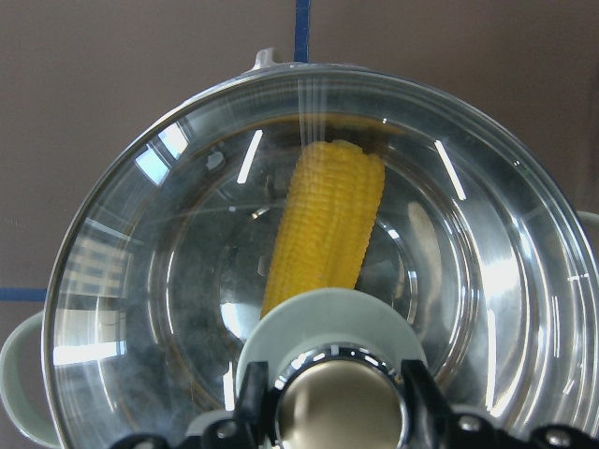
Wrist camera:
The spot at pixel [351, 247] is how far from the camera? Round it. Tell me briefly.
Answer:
That's 23 centimeters.
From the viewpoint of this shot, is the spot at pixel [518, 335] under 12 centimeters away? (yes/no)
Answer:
no
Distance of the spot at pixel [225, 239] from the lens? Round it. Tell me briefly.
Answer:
Estimated at 27 centimeters.
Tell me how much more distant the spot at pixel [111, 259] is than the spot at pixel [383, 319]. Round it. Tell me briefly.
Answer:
I'd say 5 centimeters.
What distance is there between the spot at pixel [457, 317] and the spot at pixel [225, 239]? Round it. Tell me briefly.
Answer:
Just about 15 centimeters.
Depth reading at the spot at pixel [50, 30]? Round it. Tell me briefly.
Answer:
Depth: 31 centimeters.
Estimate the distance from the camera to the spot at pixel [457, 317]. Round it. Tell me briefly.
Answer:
Estimated at 27 centimeters.
